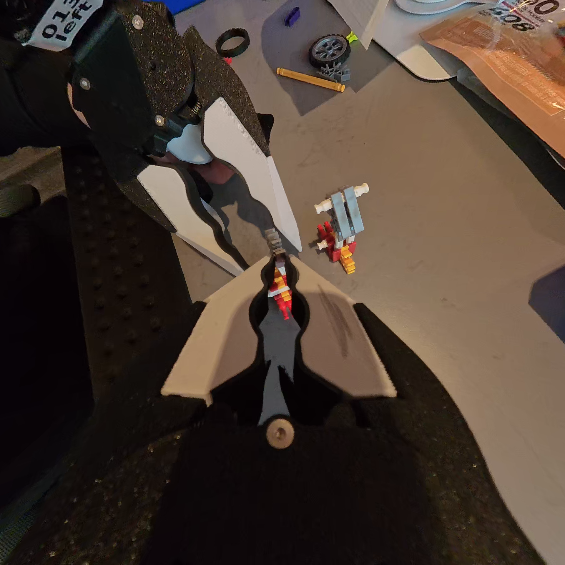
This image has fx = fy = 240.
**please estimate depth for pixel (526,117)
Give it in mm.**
approx. 183 mm

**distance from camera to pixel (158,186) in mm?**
approx. 152 mm

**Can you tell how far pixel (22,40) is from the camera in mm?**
approx. 98 mm

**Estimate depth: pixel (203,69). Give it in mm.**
approx. 131 mm

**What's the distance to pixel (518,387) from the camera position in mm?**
approx. 155 mm

